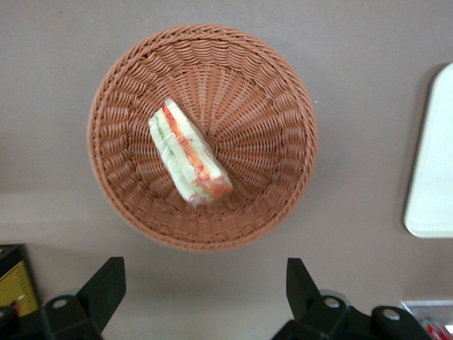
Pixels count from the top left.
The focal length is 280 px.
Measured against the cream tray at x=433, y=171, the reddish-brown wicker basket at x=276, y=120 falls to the left in the image.
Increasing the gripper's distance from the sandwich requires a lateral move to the right.
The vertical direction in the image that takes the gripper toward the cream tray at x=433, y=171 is up.
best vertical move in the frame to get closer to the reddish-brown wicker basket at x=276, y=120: up
